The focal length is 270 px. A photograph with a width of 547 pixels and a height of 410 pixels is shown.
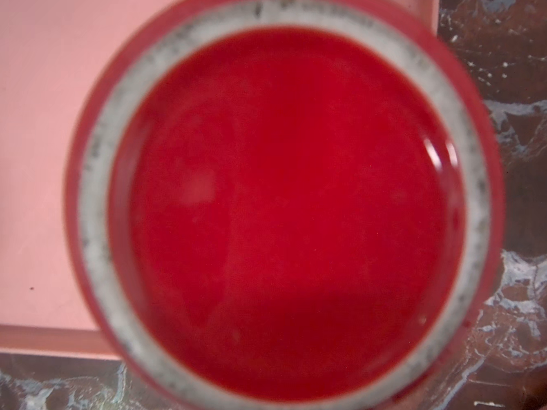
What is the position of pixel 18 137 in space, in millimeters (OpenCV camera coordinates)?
(-149, -38, 177)

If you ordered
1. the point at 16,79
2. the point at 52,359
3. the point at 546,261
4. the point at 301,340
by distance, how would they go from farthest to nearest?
the point at 52,359, the point at 16,79, the point at 546,261, the point at 301,340

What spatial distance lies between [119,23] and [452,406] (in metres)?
0.284

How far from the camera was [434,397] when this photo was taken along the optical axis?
0.161 metres

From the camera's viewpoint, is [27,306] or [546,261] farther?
[27,306]

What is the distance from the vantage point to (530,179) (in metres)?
0.138

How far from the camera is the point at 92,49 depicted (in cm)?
16.3

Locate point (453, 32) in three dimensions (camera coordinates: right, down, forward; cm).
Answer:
(9.6, -8.6, 13.4)

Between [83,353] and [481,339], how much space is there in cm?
23.2

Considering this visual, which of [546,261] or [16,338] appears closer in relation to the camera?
[546,261]

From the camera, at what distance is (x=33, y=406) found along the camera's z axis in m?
0.204

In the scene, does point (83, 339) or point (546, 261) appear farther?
point (83, 339)

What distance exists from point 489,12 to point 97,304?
19.8 cm

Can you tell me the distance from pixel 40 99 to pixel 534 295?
0.304 metres

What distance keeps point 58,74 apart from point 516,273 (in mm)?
282

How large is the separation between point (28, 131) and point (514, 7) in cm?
27.8

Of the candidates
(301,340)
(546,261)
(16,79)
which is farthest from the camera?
(16,79)

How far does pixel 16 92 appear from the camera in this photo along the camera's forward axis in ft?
0.569

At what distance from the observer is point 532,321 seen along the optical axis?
14.7cm

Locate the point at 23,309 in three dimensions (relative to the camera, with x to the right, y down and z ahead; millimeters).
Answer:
(-155, 60, 192)

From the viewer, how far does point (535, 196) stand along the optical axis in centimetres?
13.8

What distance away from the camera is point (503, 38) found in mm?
131

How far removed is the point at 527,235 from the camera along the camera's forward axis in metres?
0.142
